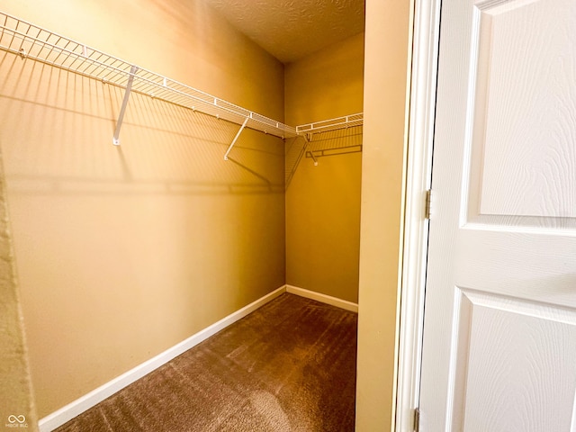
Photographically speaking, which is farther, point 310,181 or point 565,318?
point 310,181

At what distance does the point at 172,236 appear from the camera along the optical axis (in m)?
1.61

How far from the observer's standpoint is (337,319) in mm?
2154

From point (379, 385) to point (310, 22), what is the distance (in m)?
2.46

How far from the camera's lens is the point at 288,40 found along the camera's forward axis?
2086mm

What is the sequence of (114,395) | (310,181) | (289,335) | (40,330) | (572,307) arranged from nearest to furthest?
1. (572,307)
2. (40,330)
3. (114,395)
4. (289,335)
5. (310,181)

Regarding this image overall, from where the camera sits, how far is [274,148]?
2.43 metres

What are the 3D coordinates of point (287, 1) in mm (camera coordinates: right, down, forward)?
(-3, -1546, 1651)

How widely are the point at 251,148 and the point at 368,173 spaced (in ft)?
4.98

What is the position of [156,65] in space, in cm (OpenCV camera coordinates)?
(-84, -96, 145)

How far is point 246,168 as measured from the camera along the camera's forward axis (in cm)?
213

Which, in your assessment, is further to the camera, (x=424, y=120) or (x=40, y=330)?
(x=40, y=330)

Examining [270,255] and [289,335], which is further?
[270,255]

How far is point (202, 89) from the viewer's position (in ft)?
5.65

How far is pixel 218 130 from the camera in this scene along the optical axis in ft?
6.12

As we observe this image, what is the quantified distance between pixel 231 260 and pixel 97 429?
1.22 metres

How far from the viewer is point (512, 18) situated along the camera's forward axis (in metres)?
0.68

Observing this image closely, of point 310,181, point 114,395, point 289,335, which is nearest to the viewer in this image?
point 114,395

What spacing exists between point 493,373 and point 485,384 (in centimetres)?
5

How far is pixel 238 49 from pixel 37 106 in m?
1.50

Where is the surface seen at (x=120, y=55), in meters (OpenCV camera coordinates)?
(-0.95, -0.91, 1.30)

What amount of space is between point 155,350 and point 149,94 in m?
1.67

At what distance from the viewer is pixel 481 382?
79 cm
